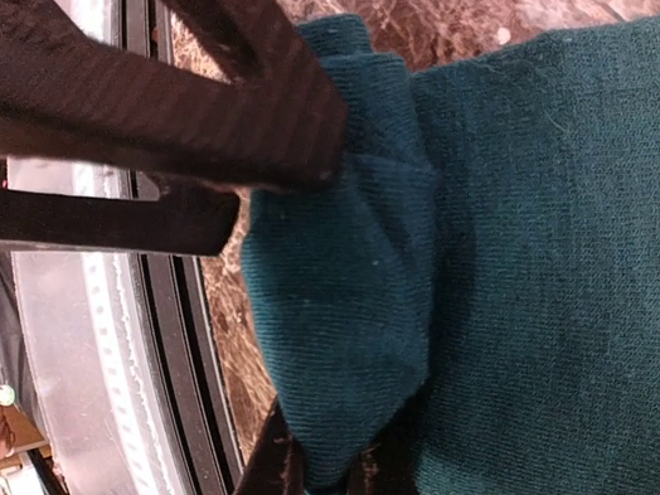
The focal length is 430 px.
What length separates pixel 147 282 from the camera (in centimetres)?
16.6

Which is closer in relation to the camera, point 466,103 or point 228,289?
point 466,103

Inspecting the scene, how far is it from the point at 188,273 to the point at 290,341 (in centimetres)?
8.6

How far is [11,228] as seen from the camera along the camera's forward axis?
0.063 meters

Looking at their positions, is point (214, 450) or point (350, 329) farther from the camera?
point (214, 450)

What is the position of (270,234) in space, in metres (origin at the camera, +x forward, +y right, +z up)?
(0.067, -0.009, 0.002)

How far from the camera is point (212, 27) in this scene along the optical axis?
4.8 centimetres

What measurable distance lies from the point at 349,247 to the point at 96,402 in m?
0.252

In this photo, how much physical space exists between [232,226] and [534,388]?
0.215ft

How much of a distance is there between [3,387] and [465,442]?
0.952 m

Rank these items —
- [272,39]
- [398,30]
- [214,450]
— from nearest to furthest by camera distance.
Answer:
[272,39] → [398,30] → [214,450]

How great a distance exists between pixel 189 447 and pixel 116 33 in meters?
0.193

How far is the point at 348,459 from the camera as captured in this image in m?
0.062

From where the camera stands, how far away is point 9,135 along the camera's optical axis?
3.0 cm

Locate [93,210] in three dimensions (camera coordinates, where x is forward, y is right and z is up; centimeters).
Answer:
(7.2, -4.4, 0.7)

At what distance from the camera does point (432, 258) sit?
0.066 m

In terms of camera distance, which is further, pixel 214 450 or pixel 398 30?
pixel 214 450

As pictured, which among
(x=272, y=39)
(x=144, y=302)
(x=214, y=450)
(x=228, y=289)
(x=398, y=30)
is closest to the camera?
(x=272, y=39)

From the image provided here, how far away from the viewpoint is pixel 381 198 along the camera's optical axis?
0.202 feet

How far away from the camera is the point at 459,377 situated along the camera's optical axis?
7.0 centimetres

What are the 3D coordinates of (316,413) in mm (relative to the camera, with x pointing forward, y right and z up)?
(63, -2, -25)

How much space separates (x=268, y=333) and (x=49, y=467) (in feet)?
2.814

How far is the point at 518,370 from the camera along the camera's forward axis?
63 millimetres
